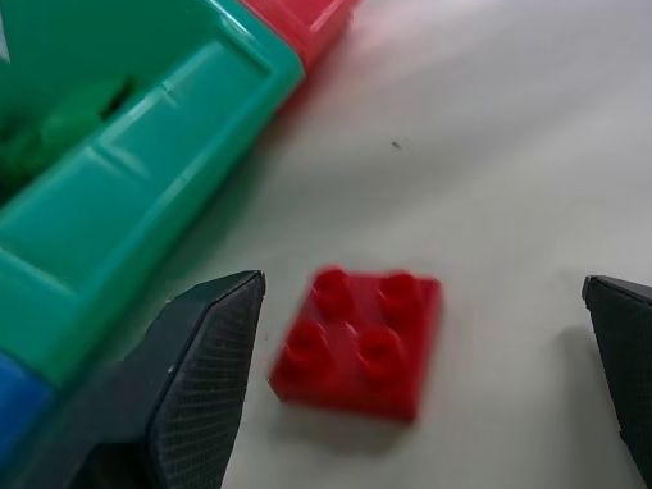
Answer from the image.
the red block at (x=355, y=353) width, estimated - 0.03m.
